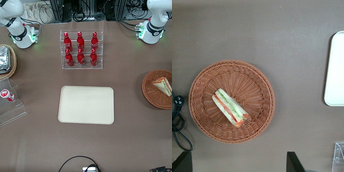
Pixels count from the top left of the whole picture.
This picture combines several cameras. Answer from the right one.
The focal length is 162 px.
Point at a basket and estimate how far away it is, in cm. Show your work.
Location: (201, 83)
Opposite edges: (188, 102), (274, 102)
Span in pixels = 274 - 188 = 86 px
Physical span: about 29.0 cm
Distance from the camera = focal length * physical span / span in pixels = 162 * 29.0 / 86 = 54.6 cm
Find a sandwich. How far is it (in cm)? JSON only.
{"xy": [231, 108], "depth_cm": 50.9}
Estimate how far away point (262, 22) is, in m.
0.537
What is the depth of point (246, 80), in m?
0.568
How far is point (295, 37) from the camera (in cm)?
55.1
